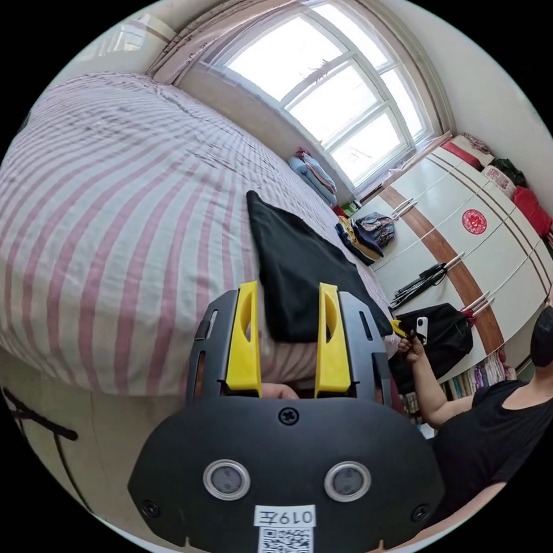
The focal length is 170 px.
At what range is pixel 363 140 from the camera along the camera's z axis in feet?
6.147

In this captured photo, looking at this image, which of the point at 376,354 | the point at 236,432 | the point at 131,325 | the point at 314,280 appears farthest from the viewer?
the point at 314,280

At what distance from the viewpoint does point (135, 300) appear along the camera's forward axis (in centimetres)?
11.7

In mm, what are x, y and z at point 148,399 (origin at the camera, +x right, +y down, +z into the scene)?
(-153, 142, 135)

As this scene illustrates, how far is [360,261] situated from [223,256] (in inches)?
41.78

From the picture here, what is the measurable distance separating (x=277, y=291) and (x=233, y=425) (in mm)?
202

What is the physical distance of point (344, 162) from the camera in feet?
7.043

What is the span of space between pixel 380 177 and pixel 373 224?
3.843 ft

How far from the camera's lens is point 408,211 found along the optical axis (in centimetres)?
166.8

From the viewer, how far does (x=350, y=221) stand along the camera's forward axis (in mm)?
1134

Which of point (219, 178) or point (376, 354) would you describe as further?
point (219, 178)

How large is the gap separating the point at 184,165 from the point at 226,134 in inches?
27.72

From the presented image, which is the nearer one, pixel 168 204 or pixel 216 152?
pixel 168 204

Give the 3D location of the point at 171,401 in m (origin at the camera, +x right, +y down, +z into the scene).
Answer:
(-0.128, 0.147, 0.149)

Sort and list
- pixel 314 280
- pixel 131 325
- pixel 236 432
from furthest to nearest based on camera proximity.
1. pixel 314 280
2. pixel 131 325
3. pixel 236 432

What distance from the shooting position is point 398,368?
1.159 meters

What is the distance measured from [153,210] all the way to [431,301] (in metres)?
2.019

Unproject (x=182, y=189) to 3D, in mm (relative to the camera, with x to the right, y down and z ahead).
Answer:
(-165, -152, 252)

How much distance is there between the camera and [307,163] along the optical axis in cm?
151.3

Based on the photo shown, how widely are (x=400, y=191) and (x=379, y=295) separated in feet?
6.146

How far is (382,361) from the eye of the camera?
64 mm

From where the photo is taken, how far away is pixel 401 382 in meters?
1.078

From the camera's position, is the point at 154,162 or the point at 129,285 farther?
the point at 154,162
